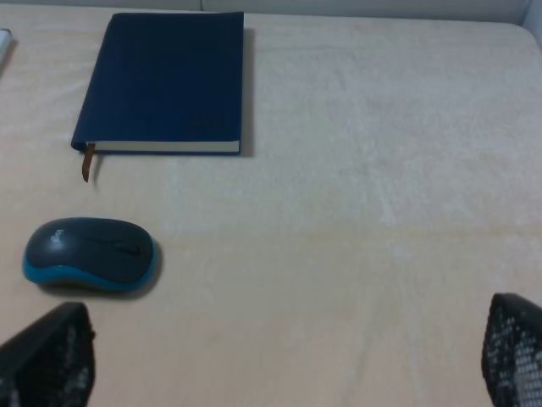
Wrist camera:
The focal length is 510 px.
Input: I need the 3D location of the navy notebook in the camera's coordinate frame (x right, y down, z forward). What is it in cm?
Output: -10.6, -11.5, 51.8
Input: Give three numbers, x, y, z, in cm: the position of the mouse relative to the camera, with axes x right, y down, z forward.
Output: -12.7, 3.5, 37.8
